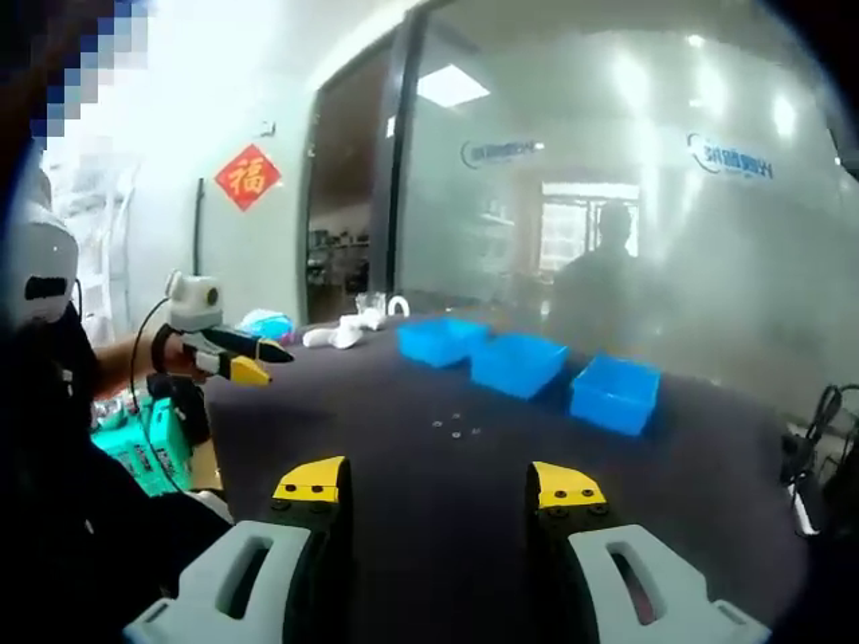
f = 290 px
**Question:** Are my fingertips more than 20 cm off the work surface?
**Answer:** no

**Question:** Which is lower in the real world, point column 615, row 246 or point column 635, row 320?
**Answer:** point column 635, row 320

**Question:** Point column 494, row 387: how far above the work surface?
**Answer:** roughly 0.0 cm

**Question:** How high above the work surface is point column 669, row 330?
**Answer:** roughly 9.9 cm

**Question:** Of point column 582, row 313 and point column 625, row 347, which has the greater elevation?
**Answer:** point column 582, row 313

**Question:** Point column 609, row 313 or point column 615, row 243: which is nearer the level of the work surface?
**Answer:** point column 609, row 313

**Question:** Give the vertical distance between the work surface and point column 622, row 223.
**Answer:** roughly 31.8 cm

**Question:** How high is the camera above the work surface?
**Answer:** roughly 19.0 cm

